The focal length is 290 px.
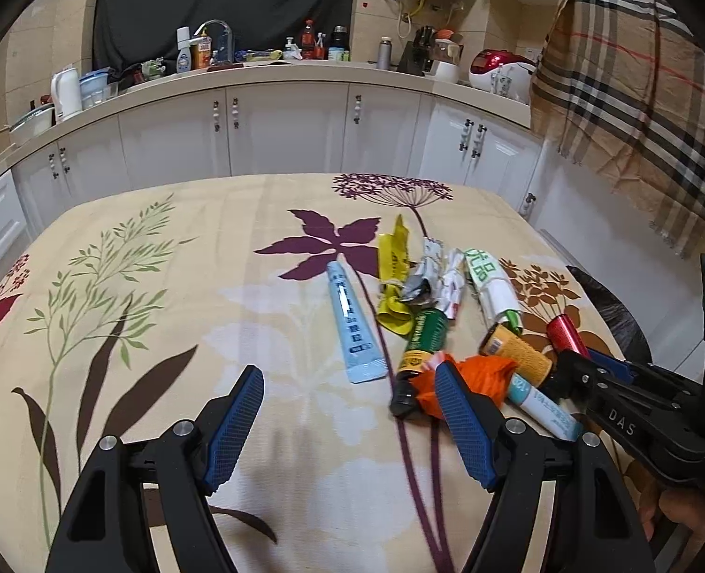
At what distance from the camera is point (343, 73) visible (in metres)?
0.799

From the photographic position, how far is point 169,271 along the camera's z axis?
0.212m

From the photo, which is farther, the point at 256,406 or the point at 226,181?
the point at 226,181

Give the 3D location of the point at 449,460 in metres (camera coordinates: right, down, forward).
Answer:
(0.053, 0.092, 0.128)

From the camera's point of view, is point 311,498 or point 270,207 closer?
point 311,498

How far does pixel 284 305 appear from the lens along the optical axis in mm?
198

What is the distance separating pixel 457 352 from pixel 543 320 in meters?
0.100

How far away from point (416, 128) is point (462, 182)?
32.5 cm

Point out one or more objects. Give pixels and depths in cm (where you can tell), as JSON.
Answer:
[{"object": "blue tube", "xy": [352, 328], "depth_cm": 17.7}, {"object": "plaid cloth", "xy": [636, 84]}, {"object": "orange bag", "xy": [467, 380]}]

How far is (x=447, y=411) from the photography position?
100 mm

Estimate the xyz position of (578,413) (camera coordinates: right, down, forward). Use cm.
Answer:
(16.4, 8.9, 14.4)

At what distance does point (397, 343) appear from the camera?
0.604 ft

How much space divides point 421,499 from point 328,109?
109.2 centimetres

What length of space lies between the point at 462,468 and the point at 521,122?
0.787 meters

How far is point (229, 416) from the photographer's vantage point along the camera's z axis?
0.260 feet

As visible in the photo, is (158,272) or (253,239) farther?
(253,239)

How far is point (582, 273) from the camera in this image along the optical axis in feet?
1.339

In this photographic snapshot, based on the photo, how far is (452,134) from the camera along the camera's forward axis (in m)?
0.893
